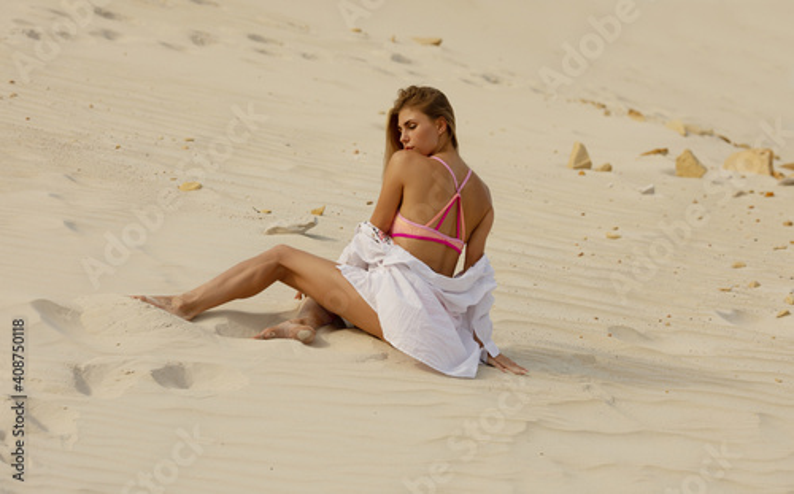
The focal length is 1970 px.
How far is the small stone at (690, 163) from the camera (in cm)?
1862.5
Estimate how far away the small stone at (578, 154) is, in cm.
1809.4
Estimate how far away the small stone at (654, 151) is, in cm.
1979.7
